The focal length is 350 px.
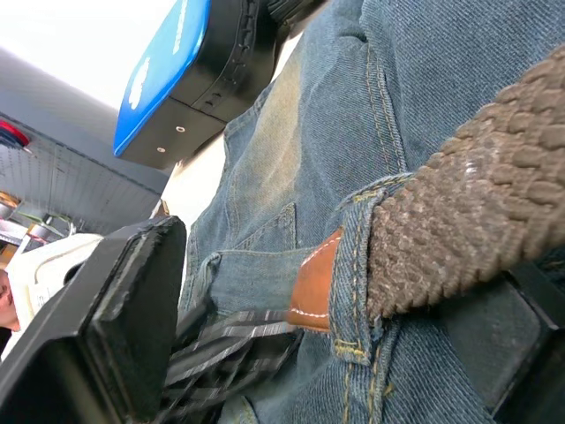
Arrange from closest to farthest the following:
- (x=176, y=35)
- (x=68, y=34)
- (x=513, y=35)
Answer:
(x=513, y=35)
(x=176, y=35)
(x=68, y=34)

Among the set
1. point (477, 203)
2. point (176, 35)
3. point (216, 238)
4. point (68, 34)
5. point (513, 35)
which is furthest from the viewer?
point (68, 34)

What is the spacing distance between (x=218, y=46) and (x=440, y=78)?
314mm

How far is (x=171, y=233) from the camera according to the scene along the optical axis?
3.25 inches

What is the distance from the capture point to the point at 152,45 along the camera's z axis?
53.4 cm

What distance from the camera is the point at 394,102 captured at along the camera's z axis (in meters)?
0.134

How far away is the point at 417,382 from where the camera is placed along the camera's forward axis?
8.1cm

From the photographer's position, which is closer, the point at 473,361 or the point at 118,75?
the point at 473,361

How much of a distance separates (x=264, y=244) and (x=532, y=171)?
0.171 metres

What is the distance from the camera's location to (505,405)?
0.064 metres

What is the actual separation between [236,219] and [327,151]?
0.438 feet

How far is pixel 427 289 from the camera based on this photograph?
6.9 centimetres

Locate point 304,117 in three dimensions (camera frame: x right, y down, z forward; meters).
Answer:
(0.012, -0.049, 0.185)

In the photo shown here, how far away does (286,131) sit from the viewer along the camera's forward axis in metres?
0.256

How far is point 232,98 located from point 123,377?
1.250 feet

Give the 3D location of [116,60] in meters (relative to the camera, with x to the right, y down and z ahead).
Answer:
(-0.320, -0.290, 0.668)

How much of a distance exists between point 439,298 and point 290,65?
26.5 cm

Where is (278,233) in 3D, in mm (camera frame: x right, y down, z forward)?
(-1, 15, 206)

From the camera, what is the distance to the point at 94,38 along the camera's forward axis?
63.5 cm

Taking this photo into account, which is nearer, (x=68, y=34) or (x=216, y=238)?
(x=216, y=238)

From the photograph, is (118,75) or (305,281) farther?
(118,75)

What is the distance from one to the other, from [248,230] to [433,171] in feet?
0.611

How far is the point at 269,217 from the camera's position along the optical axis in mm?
227
